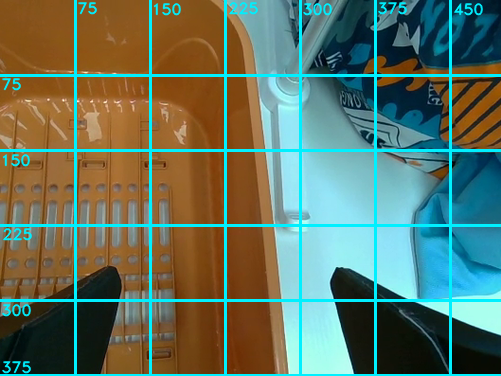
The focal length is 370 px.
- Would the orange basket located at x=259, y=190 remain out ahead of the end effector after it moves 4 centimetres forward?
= Yes
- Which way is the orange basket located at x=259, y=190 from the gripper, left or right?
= right
